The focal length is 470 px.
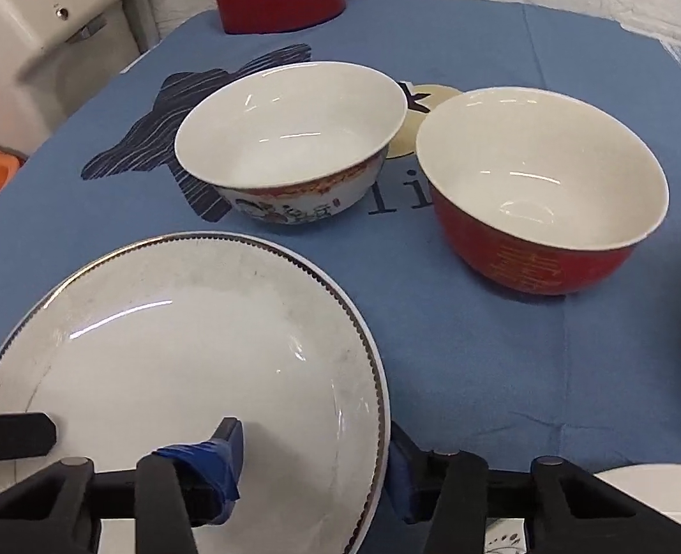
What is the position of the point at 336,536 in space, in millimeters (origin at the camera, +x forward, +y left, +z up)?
(117, 0, -71)

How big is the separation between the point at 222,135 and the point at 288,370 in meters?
0.143

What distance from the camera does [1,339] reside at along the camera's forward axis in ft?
0.723

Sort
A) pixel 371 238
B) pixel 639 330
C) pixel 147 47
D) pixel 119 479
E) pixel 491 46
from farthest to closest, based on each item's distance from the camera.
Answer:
pixel 147 47, pixel 491 46, pixel 371 238, pixel 639 330, pixel 119 479

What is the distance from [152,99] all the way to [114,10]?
11.21 inches

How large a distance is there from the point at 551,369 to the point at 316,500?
4.17 inches

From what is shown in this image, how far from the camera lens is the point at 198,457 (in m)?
0.100

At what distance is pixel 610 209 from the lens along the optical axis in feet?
0.632

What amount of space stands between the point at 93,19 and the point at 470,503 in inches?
23.91

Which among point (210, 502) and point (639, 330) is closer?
point (210, 502)

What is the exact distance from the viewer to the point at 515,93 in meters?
0.211

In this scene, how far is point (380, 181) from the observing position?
0.259m

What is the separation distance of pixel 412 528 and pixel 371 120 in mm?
191

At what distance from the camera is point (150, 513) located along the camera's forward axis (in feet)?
0.222

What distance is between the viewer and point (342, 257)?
0.227m

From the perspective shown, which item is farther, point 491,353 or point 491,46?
point 491,46

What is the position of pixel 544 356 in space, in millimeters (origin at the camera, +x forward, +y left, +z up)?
(182, -84, -31)

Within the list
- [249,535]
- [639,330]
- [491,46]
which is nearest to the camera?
[249,535]

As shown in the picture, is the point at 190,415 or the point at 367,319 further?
the point at 367,319

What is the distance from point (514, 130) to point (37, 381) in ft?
0.835

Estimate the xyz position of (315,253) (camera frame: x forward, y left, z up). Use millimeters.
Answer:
(231, 12, 11)

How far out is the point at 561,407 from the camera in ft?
0.545

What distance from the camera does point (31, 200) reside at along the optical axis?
305 millimetres
